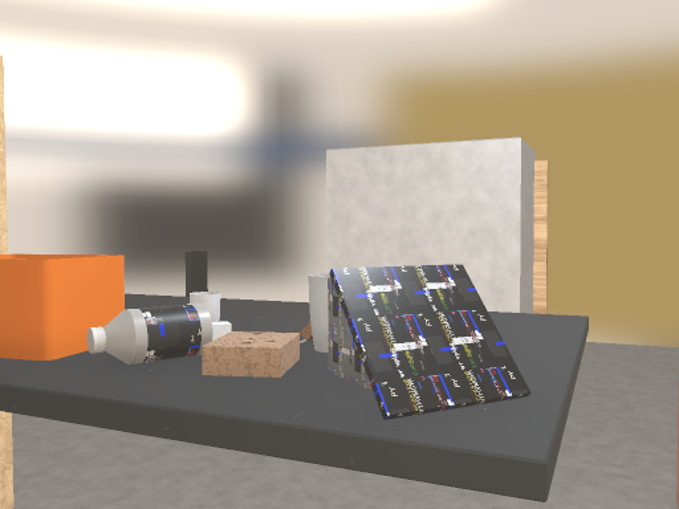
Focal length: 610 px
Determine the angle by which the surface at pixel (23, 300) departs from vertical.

Approx. 0 degrees.

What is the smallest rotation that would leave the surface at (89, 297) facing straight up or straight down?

Approx. 90 degrees.

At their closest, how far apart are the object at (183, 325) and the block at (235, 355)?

Approx. 20 mm.

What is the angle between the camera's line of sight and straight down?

Approx. 88 degrees.

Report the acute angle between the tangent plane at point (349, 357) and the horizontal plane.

Approx. 90 degrees.

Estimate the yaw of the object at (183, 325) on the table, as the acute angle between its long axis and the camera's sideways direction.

Approx. 37 degrees.

